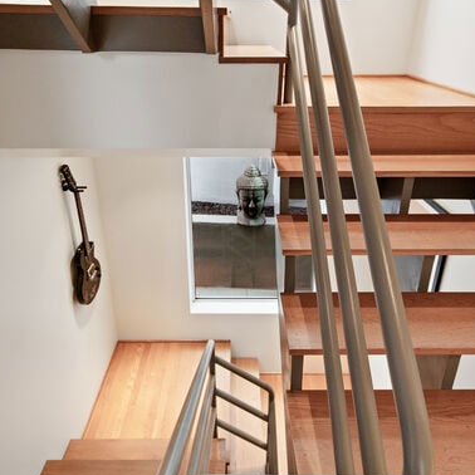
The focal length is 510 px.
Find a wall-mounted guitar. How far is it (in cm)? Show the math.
Pixel: (83, 250)
Edges: (68, 166), (89, 302)
Span in the image = sqrt((89 - 68)**2 + (302 - 166)**2) = 138 px
Physical span ~ 88.0 cm
Distance from the camera = focal length * physical span / span in the image = 510 * 88.0 / 138 = 325.2 cm
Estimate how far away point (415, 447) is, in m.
0.98
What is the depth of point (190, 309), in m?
4.15
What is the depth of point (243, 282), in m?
4.32
